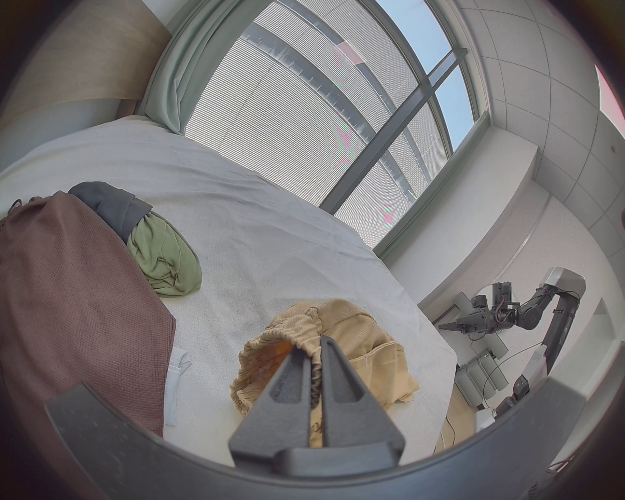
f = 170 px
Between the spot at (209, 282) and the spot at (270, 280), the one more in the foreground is the spot at (209, 282).
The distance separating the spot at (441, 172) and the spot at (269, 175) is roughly 2040 millimetres.
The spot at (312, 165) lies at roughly 1289 millimetres from the camera.
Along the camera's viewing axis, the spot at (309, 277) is 450 millimetres out.
